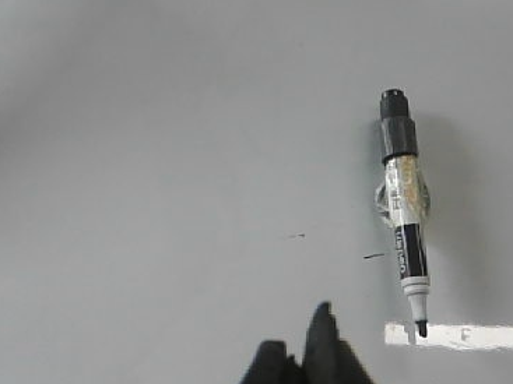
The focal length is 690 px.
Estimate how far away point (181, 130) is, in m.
0.403
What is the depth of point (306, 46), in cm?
41.3
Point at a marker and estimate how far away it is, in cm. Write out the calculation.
Pixel: (404, 183)
Opposite edges: (393, 89), (424, 336)
Apparent size = √((424 - 393)² + (336 - 89)²) = 249 px
True size ≈ 13.6 cm
Depth = focal length × true size / apparent size = 690 × 13.6 / 249 = 37.7 cm
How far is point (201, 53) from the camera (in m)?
0.413
